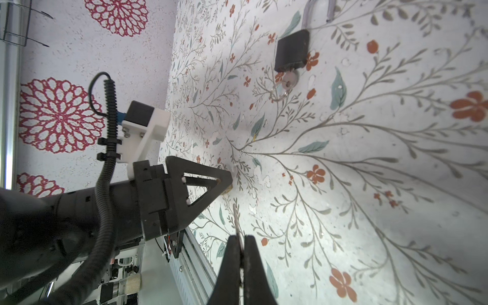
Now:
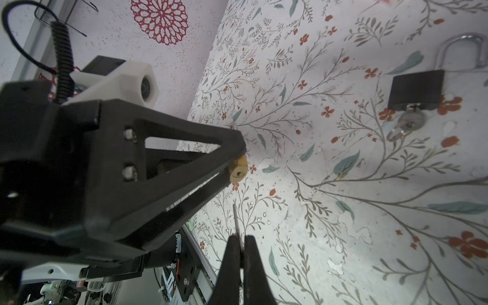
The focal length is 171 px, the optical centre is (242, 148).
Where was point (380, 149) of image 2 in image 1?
[275, 109]
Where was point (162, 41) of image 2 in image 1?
[126, 33]
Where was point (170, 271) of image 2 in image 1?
[166, 238]
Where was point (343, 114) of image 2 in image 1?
[255, 82]
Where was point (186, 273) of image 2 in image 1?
[174, 237]
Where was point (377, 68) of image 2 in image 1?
[275, 33]
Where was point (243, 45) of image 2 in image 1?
[194, 23]
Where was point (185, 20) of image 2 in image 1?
[144, 5]
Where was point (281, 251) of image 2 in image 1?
[225, 206]
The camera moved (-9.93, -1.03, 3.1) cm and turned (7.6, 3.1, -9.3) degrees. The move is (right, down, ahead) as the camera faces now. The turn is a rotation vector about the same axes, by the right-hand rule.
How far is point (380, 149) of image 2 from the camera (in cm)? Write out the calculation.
Match in image 1: (275, 109)
Lens distortion: small
With the camera's turn undone = (275, 109) rotated by (-7.6, -3.1, 9.3) degrees = (269, 137)
Disparity in x = 269 - 380 = -111 px
Pixels from centre = 269 - 242 = 27 px
Depth = (focal length * move right - pixels from centre * move ahead) / disparity = (171 * (-9.93) - 27 * 3.1) / (-111) = (-1698.03 - 83.7) / (-111) = -1781.73 / (-111) = 16.1 cm
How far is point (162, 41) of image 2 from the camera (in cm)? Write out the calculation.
Match in image 1: (126, 33)
Lens distortion: small, but non-square pixels can throw off triangulation
Estimated depth ≈ 56.3 cm
